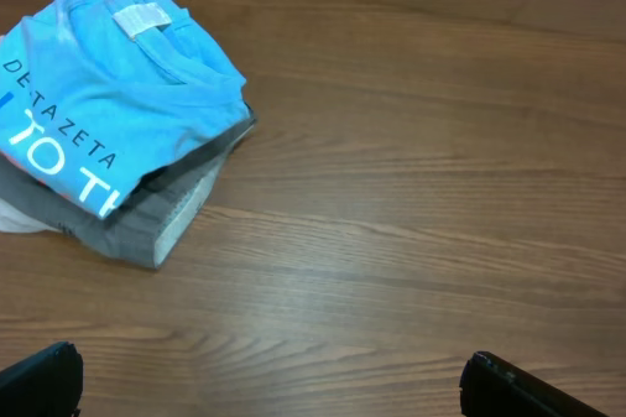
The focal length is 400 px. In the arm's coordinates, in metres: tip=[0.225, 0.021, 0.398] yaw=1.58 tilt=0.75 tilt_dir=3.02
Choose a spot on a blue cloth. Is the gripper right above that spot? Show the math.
Blue cloth: pixel (95, 103)
Going straight down, the gripper lands at: (230, 344)
Gap right in the picture ~ -0.133 m
Gap up in the picture ~ 0.207 m
Picture right, in the arm's axes = (cos(yaw), sin(yaw)) = (cos(1.58), sin(1.58)) = (-0.009, 1.000)
Picture up, in the arm's axes = (-sin(yaw), cos(yaw)) = (-1.000, -0.009)
Move = gap right * picture right + gap up * picture up = -0.133 * (-0.009, 1.000) + 0.207 * (-1.000, -0.009) = (-0.206, -0.135) m
Goal = tip + move = (0.225, 0.021) + (-0.206, -0.135) = (0.019, -0.114) m
Length of the move = sqrt((-0.206)**2 + (-0.135)**2) = 0.246 m
Lined up (within 0.02 m)? 0.246 >= 0.02, so no
